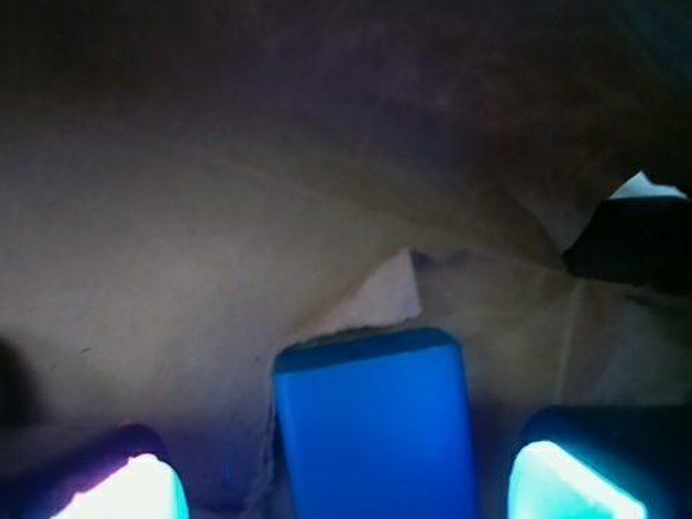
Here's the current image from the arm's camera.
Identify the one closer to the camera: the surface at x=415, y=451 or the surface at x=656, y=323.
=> It's the surface at x=415, y=451.
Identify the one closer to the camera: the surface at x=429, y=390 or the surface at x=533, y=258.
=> It's the surface at x=429, y=390.
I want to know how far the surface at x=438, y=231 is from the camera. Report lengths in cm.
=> Close to 10.7cm.
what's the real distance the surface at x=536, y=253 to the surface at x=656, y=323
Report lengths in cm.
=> Straight line: 3.2cm.
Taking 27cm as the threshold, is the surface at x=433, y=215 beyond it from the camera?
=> no
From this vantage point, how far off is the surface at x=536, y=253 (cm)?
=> The camera is 11.1cm from the surface at x=536, y=253.
